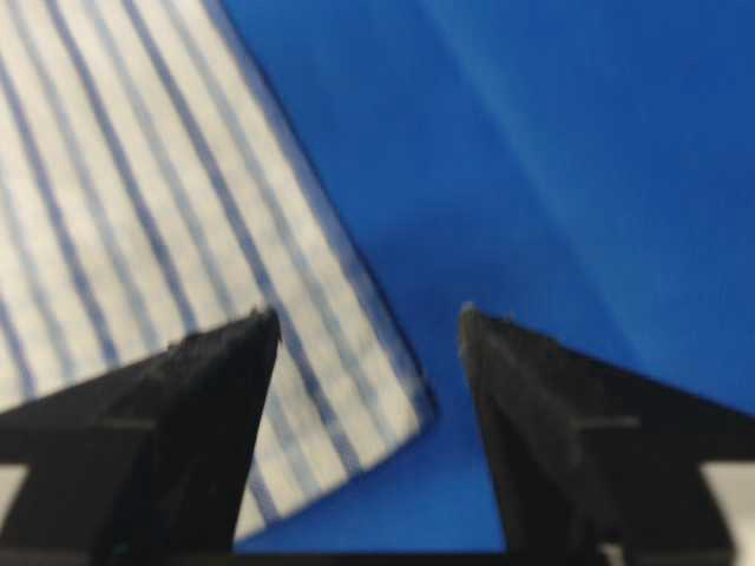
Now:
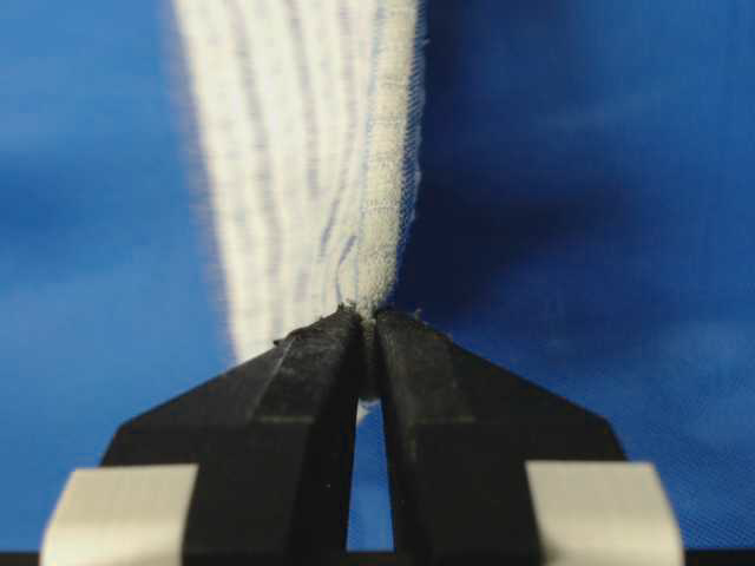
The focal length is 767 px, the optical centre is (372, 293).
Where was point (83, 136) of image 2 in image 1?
out of view
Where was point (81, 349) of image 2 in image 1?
out of view
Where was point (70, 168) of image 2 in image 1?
out of view
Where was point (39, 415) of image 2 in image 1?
out of view
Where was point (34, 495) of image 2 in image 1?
out of view
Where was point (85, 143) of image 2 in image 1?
out of view
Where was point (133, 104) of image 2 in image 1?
out of view
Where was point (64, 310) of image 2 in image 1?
out of view
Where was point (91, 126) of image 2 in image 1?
out of view
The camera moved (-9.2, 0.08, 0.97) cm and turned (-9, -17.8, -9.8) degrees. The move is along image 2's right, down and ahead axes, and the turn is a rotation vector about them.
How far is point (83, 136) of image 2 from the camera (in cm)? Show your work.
Same point in image 1: out of view, so can't triangulate
Depth by eye ≈ 30.8 cm
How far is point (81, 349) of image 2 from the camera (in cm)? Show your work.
Same point in image 1: out of view, so can't triangulate
Depth by eye ≈ 29.6 cm
